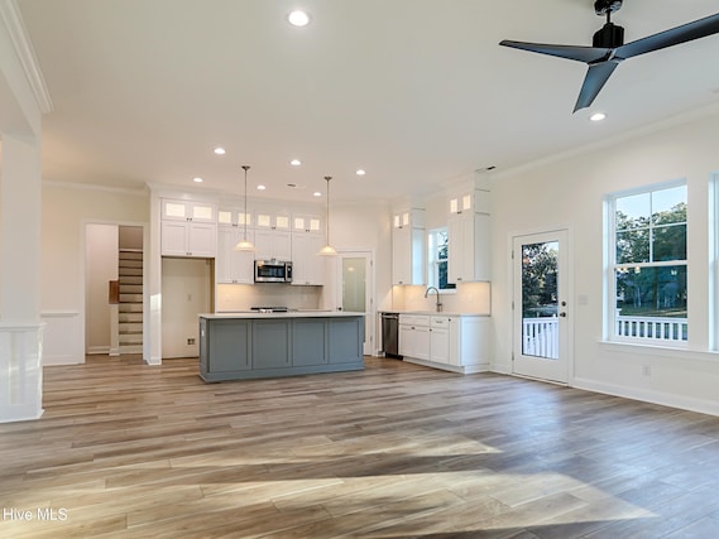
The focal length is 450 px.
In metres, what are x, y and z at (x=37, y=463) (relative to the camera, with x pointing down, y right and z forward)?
(1.36, -2.26, 3.12)

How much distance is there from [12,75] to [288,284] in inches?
240

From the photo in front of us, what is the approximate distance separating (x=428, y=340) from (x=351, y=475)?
15.4 ft

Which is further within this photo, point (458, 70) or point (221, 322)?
point (221, 322)

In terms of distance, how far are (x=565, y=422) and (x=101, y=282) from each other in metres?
9.16

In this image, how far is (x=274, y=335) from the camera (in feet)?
21.4

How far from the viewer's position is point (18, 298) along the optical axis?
4.14 m

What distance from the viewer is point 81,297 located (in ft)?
25.1

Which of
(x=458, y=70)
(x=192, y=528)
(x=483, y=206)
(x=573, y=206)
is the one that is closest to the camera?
(x=192, y=528)

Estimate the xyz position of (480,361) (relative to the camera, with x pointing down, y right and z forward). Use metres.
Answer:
(1.44, 1.89, 7.01)

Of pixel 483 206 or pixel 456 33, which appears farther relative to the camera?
pixel 483 206

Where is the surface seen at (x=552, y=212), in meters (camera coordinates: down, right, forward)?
(-0.77, 2.63, 6.12)

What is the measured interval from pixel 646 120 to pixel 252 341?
5516 mm

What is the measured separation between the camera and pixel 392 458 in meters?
3.25

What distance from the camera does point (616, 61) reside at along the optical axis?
3.00 metres

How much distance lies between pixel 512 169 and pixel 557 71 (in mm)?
3028

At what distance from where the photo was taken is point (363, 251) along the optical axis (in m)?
8.98

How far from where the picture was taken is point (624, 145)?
5304 mm

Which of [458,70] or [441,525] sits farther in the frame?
[458,70]

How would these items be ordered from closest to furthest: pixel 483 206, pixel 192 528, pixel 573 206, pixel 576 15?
1. pixel 192 528
2. pixel 576 15
3. pixel 573 206
4. pixel 483 206

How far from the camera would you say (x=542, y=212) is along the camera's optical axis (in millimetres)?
6265

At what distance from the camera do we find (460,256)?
7.27 meters

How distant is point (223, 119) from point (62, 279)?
4.89 meters
